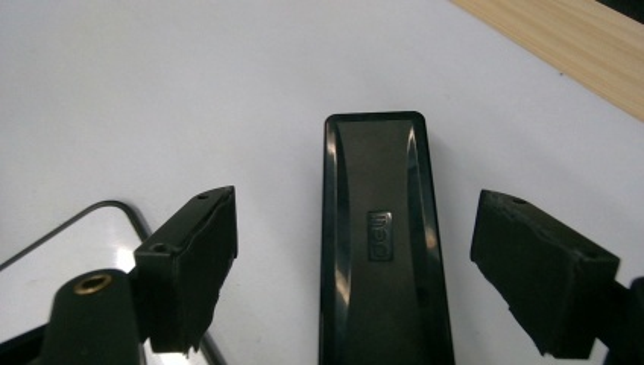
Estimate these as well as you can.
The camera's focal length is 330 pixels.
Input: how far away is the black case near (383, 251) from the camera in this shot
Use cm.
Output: 13.1 centimeters.
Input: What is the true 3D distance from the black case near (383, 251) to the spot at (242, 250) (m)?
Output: 0.074 meters.
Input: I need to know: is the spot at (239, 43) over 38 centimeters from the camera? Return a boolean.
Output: False
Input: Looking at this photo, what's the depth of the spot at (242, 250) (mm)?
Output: 167 millimeters.
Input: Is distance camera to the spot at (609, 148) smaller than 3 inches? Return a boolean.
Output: False
